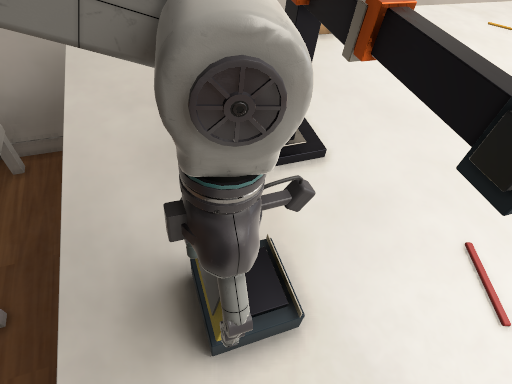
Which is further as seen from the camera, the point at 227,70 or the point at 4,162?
the point at 4,162

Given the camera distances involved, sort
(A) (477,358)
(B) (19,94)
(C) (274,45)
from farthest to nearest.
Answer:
(B) (19,94), (A) (477,358), (C) (274,45)

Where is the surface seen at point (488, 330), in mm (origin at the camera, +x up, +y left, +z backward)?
(-228, -382, -539)

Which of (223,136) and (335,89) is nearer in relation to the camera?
(223,136)

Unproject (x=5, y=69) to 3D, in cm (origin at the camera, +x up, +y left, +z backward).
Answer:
(51.7, 105.7, -138.5)

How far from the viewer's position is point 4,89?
144.1 cm

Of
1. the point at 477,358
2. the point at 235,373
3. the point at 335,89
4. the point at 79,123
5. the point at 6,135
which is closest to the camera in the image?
the point at 235,373

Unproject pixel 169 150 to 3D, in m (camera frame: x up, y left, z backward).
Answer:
(0.094, 0.196, -0.745)

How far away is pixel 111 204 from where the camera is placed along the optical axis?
634 millimetres

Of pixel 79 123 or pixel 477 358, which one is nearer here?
pixel 477 358

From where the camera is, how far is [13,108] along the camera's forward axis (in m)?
1.515

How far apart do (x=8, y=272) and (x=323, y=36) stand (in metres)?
1.519

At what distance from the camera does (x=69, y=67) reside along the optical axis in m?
0.923

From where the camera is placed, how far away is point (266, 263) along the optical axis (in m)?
0.513

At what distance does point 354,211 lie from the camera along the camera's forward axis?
2.223 ft

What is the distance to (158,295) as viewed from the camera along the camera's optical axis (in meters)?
0.528

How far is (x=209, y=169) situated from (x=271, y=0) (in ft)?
0.292

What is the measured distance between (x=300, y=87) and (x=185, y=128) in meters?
0.058

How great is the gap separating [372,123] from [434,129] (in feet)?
0.563

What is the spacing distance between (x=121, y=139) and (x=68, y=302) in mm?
382

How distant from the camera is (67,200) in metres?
0.631

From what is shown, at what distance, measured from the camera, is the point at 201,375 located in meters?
0.460

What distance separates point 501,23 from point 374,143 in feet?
3.864
